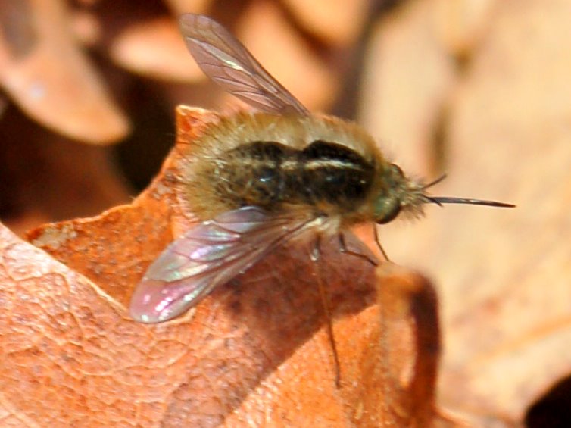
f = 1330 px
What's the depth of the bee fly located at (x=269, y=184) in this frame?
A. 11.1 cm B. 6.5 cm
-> B
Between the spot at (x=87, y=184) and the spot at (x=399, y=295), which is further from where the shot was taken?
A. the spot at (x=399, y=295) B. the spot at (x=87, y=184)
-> B
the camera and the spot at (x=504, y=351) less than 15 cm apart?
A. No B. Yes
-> B
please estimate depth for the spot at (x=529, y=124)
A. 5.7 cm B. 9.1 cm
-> B
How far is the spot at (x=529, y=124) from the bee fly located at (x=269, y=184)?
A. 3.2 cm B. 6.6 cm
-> A
